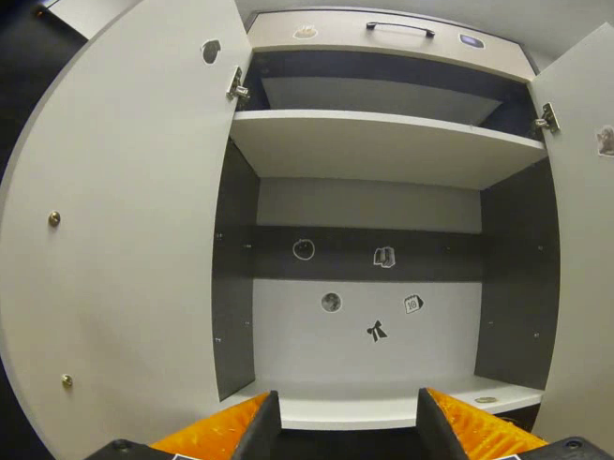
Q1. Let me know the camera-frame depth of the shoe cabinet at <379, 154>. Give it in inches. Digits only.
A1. 16.9

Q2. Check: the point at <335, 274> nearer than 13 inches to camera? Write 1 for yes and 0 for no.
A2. 0

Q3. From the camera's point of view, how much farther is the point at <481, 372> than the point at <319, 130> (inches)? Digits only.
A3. 3.9

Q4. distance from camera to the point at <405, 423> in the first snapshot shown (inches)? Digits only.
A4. 10.1

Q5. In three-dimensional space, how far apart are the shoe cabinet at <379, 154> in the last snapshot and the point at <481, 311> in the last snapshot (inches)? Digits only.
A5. 16.3

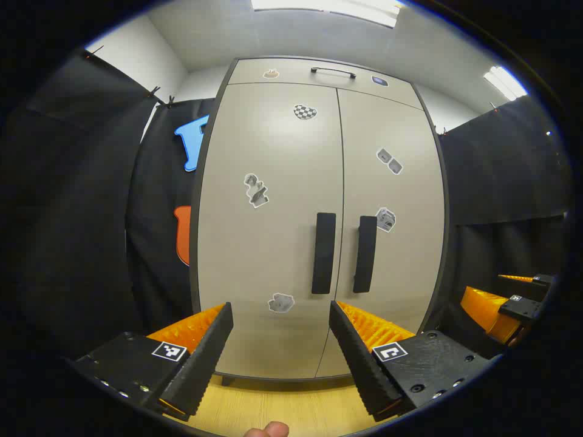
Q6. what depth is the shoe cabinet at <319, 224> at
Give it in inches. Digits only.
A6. 10.9

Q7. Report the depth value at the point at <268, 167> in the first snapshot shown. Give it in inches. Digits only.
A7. 20.4

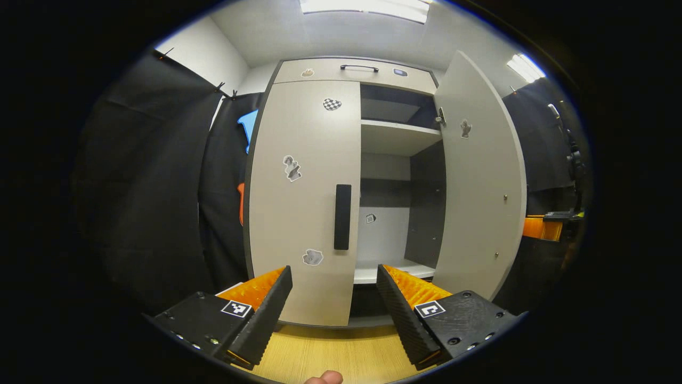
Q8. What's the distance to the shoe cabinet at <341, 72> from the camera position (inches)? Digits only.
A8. 14.0

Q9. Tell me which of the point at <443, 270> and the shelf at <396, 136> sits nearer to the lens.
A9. point at <443, 270>

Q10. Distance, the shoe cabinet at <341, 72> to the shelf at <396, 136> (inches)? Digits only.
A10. 10.3

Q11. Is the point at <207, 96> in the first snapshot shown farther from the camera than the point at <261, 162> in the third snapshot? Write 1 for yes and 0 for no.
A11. 0

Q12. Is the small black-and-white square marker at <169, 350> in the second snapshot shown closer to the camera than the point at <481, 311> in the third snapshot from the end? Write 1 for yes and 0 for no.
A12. 1

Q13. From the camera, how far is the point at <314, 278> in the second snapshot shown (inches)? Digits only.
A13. 10.9

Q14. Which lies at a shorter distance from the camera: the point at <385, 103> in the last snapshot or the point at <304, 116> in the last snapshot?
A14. point at <304, 116> in the last snapshot

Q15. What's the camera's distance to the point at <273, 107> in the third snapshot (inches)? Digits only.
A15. 13.5

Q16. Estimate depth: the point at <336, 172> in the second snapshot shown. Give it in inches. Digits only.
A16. 12.4

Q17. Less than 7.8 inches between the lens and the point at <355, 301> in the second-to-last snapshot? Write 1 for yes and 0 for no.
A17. 0

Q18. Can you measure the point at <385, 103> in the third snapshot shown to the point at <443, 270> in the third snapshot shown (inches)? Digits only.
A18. 22.8

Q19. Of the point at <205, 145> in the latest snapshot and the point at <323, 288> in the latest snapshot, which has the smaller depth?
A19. point at <323, 288> in the latest snapshot

